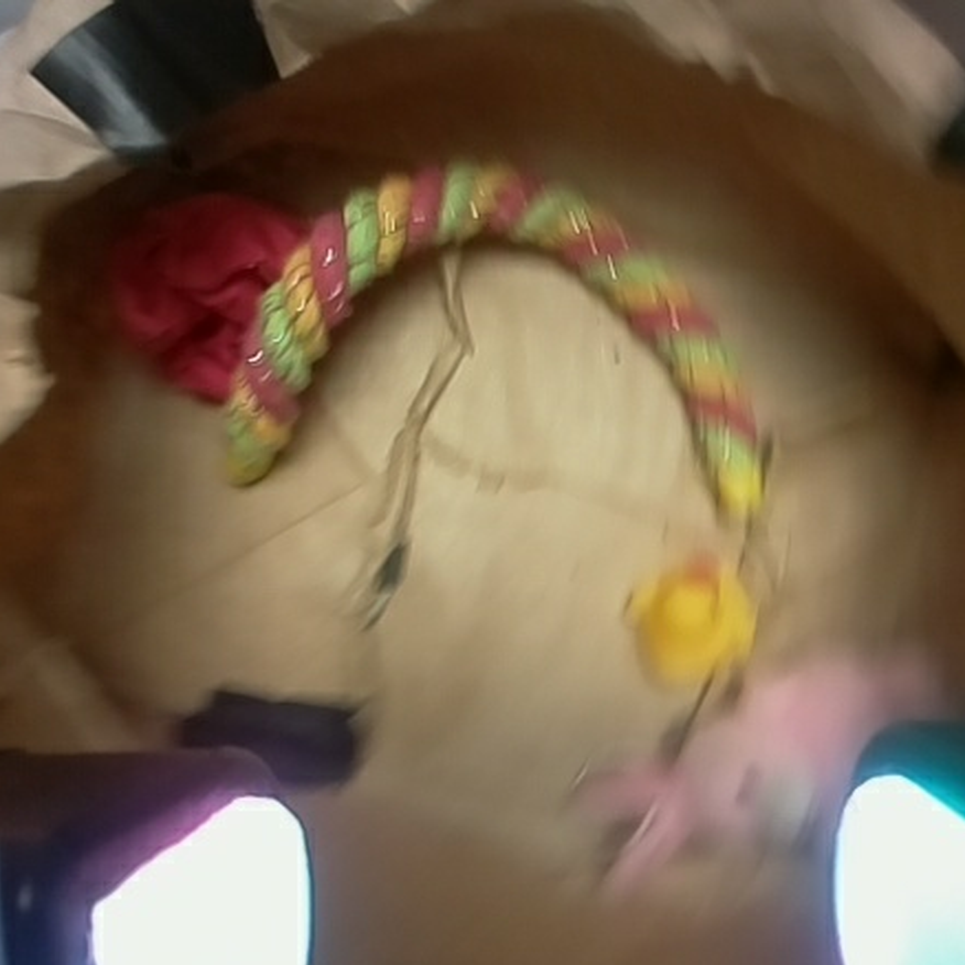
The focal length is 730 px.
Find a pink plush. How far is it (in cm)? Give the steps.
Pixel: (767, 770)
Opposite edges: (744, 693), (786, 839)
Apparent size = sqrt((786 - 744)^2 + (839 - 693)^2) = 152 px
Real size: about 4.0 cm
Depth = focal length * real size / apparent size = 730 * 4.0 / 152 = 19.2 cm
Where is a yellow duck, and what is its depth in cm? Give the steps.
Pixel: (695, 615)
Opposite edges: (640, 646), (748, 596)
Apparent size = sqrt((748 - 640)^2 + (646 - 596)^2) = 119 px
Real size: about 3.5 cm
Depth = focal length * real size / apparent size = 730 * 3.5 / 119 = 21.5 cm
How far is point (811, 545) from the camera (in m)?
0.228
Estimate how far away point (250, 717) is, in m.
0.212
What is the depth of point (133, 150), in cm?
11.6
